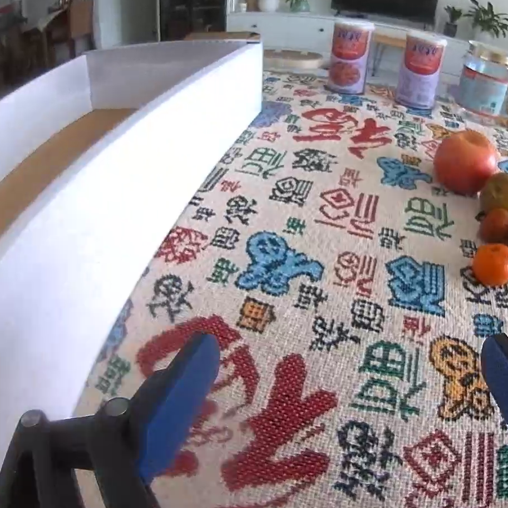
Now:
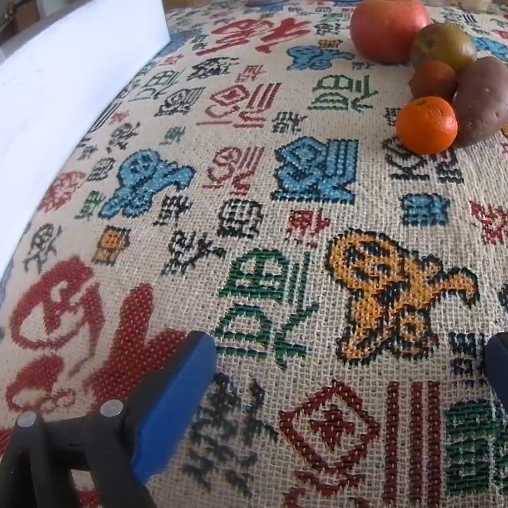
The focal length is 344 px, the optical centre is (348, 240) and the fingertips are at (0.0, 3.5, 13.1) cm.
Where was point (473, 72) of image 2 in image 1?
out of view
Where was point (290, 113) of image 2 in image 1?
[391, 230]
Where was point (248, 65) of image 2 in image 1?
[346, 167]
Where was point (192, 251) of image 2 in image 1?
[334, 335]
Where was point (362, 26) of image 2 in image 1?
[446, 160]
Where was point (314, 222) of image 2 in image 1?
[420, 327]
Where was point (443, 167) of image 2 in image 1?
[499, 296]
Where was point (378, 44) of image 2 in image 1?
[457, 178]
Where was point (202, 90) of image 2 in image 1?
[311, 184]
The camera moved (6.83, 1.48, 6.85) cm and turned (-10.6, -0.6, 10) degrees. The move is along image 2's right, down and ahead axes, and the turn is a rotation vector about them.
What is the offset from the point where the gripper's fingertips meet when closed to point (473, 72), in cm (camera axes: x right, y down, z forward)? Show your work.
In image 1: out of view, so can't triangulate
Estimated depth ≈ 17.7 cm
Right of the camera ≈ 7.4 cm
Down from the camera ≈ -9.9 cm
Offset = (right, down, depth) - fingertips = (7.4, -9.9, 17.7) - (0.0, 3.5, 13.1) = (7.4, -13.4, 4.6) cm
Between the fingers? no
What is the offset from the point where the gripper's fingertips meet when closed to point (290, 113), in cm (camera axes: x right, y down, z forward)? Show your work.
In image 1: (391, 230)
Lens distortion: small
Without the rotation = (391, 230) rotated by (10.6, 0.6, -10) degrees = (388, 158)
Parallax in x = 388 - 290 = 98 px
Pixels from centre = 388 - 348 = 40 px
Depth = (focal length × move right - pixels from centre × move ahead) / parallax = (344 × 6.83 - 40 × 6.85) / 98 = (2349.52 - 274) / 98 = 2075.52 / 98 = 21.2 cm
Right of the camera ≈ -3.8 cm
Down from the camera ≈ -8.3 cm
Offset = (right, down, depth) - fingertips = (-3.8, -8.3, 21.2) - (0.0, 3.5, 13.1) = (-3.8, -11.8, 8.1) cm
Between the fingers? no
